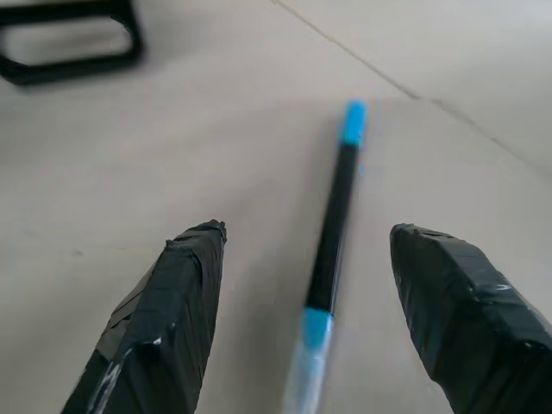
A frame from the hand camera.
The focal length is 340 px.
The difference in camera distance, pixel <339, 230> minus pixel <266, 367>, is 1.3 inches.
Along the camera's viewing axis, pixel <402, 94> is 8.2 inches out.
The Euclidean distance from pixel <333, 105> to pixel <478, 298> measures 6.1 inches.
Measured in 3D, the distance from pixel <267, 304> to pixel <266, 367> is 0.8 inches.
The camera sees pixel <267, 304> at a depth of 4.7 inches.
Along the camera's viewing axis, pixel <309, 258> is 5.2 inches out.
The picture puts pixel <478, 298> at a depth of 2.4 inches.
